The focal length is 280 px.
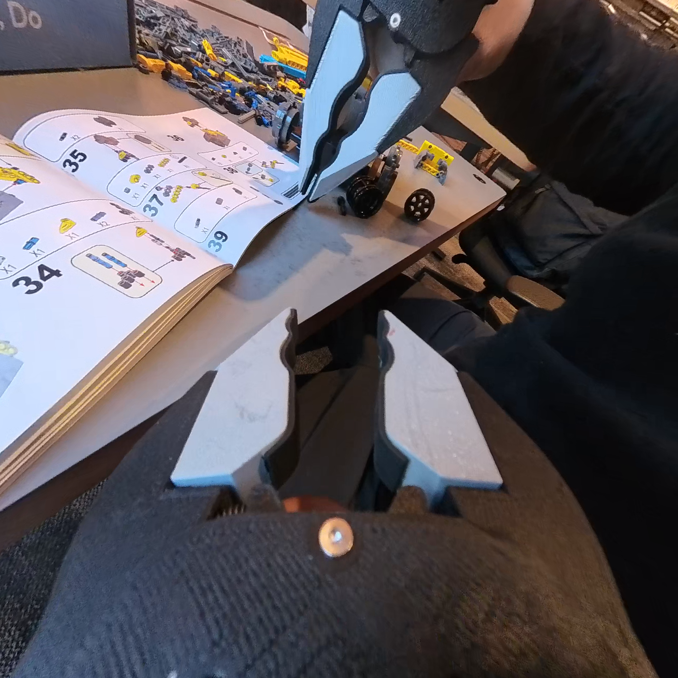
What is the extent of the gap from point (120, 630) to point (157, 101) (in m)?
0.337

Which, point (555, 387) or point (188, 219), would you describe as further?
point (555, 387)

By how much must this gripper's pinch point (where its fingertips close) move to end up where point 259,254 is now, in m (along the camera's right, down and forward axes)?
(-0.051, -0.040, 0.032)

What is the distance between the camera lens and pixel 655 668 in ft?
0.397

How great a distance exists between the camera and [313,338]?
17.75 inches

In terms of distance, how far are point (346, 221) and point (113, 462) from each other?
23.5cm

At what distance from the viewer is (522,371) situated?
0.225 metres

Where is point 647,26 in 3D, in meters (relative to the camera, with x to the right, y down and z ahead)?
(4.353, -4.418, 4.019)

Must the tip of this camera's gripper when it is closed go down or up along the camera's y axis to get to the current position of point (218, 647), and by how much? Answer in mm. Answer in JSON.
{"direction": "down", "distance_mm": 57}

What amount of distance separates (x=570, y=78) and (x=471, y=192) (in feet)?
1.001

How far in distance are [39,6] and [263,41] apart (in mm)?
482

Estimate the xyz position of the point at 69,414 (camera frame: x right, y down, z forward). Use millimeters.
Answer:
(-88, 24, 92)

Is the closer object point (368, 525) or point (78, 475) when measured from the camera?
point (368, 525)

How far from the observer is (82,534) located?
5.4cm

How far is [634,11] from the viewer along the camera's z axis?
3.963 m

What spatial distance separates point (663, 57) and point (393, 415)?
371 millimetres

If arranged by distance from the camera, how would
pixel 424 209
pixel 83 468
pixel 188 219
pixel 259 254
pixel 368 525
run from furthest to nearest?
pixel 424 209 → pixel 259 254 → pixel 188 219 → pixel 83 468 → pixel 368 525

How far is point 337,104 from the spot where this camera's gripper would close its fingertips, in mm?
148

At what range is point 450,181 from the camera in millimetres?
498

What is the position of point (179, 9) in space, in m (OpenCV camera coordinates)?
(-0.222, -0.458, 0.395)

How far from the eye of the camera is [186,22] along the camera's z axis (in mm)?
361

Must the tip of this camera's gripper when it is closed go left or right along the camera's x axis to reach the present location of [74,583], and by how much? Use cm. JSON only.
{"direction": "left", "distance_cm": 4.4}

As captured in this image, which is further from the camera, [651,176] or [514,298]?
[514,298]

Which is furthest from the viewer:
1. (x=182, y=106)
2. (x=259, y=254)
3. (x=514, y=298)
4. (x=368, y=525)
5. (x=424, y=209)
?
(x=514, y=298)

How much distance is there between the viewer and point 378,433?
0.244 ft

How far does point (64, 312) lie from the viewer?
9.7 cm

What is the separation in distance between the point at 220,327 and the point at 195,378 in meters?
0.030
